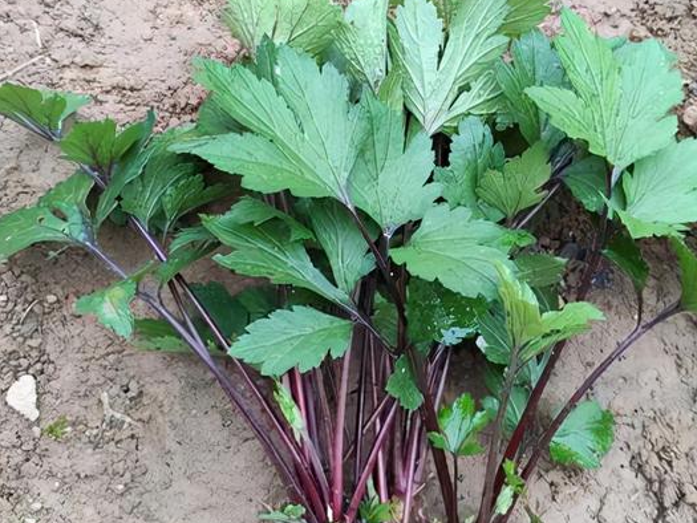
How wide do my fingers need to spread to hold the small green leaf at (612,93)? about 5.9 cm
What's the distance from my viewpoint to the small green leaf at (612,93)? about 46.5 cm
